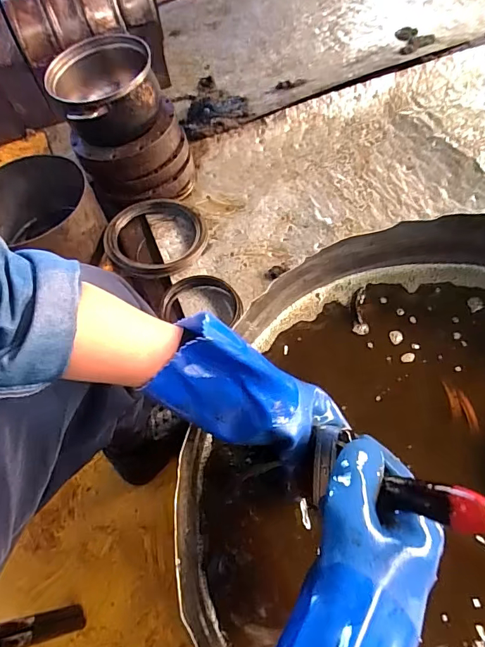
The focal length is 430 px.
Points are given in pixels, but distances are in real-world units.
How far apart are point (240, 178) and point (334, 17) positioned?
92.2cm

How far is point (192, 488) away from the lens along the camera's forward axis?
41.4 centimetres

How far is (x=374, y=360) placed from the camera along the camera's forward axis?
50.9 cm

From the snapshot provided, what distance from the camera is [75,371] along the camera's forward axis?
1.137 ft

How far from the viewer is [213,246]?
0.942 m

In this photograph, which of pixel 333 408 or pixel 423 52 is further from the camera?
pixel 423 52

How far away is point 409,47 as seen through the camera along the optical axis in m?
1.394

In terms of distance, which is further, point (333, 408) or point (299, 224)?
point (299, 224)

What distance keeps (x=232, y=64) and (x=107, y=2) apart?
15.80 inches

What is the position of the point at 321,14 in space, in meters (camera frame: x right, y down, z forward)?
(0.278, -1.082, 1.510)

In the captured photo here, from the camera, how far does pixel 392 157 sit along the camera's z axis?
1107mm

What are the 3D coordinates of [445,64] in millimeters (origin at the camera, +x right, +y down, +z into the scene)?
(593, -756, 1261)

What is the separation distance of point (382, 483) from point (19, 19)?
136.9 cm

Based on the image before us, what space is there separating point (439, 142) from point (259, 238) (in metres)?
0.567

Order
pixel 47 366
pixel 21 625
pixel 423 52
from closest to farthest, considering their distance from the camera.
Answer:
1. pixel 47 366
2. pixel 21 625
3. pixel 423 52

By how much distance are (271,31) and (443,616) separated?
5.269 ft

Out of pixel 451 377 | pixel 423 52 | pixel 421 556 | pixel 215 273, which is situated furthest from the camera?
pixel 423 52

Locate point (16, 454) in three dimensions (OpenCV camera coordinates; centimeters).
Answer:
(-20.9, 12.1, 39.9)

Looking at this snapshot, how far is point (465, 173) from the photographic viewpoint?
1.055 metres

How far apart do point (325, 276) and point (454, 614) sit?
0.360 metres

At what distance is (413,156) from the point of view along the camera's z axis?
3.613 feet

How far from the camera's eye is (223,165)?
1.071 meters

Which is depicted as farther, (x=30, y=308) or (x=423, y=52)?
(x=423, y=52)
